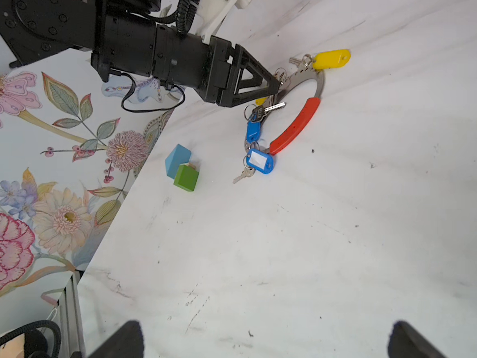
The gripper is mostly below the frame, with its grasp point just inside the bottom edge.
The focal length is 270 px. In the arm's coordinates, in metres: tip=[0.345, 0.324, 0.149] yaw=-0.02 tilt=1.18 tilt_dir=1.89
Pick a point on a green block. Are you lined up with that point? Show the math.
Green block: pixel (182, 167)
Going straight down, the gripper lands at: (389, 352)
Gap right in the image ≈ -0.238 m
Gap up in the image ≈ 0.236 m
Image right, in the arm's axes = (cos(yaw), sin(yaw)) = (cos(-0.02), sin(-0.02)) = (1.000, -0.020)
Image up, in the arm's axes = (-sin(yaw), cos(yaw)) = (0.020, 1.000)
Move = gap right * image right + gap up * image up = -0.238 * (1.000, -0.020) + 0.236 * (0.020, 1.000) = (-0.233, 0.241) m
Target = tip + move = (0.345, 0.324) + (-0.233, 0.241) = (0.112, 0.565) m
Distance to move = sqrt((-0.233)^2 + 0.241^2) = 0.335 m
Lined up (within 0.02 m)? 0.335 >= 0.02, so no
